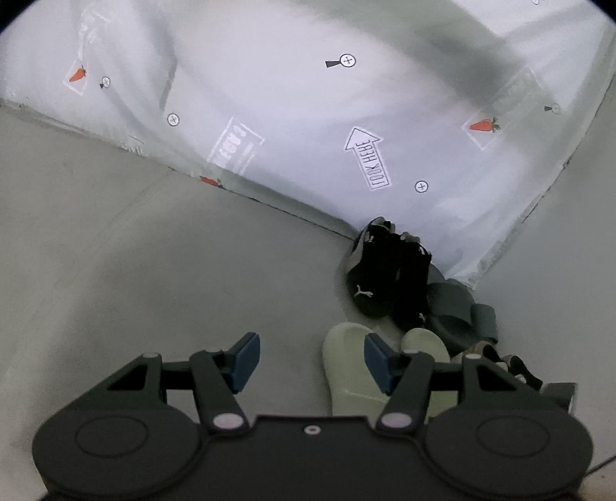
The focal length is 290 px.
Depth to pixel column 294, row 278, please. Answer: 44.8cm.
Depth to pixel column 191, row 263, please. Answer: 36.8cm.
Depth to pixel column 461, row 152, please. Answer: 47.4cm.
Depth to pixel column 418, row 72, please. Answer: 38.8cm.
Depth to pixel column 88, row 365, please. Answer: 20.8cm.
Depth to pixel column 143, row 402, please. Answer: 6.1cm.
